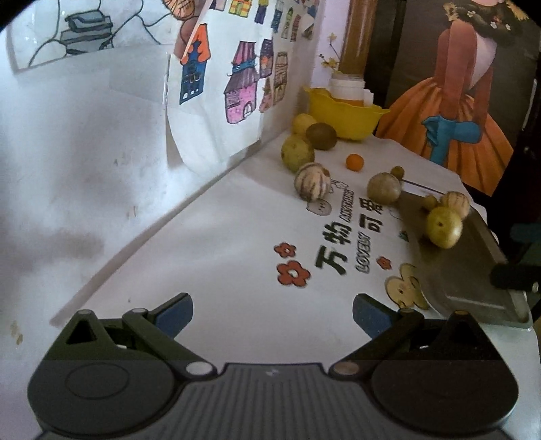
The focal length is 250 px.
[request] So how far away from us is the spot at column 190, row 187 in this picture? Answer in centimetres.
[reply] 27.0 centimetres
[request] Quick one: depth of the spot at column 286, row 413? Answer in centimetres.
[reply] 4.3 centimetres
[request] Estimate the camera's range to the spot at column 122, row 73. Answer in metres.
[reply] 0.125 metres
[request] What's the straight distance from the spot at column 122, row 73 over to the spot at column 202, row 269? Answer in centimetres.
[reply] 16.9 centimetres
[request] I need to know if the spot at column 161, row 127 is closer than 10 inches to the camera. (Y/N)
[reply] Y
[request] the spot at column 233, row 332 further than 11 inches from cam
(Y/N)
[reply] N
